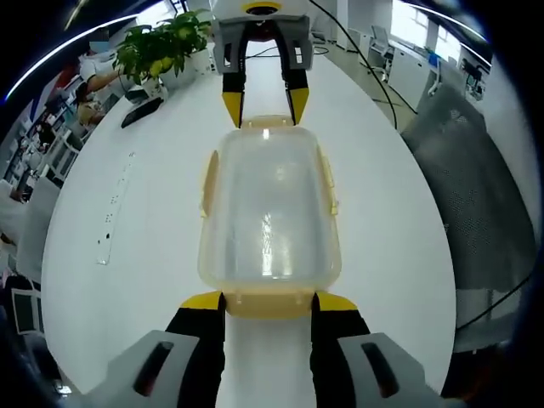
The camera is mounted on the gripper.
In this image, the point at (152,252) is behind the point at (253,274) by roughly 3.8 centimeters.
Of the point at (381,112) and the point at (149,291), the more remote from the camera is the point at (381,112).
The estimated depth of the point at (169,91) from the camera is 47.8 centimeters.
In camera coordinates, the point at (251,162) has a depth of 23.5 centimeters.
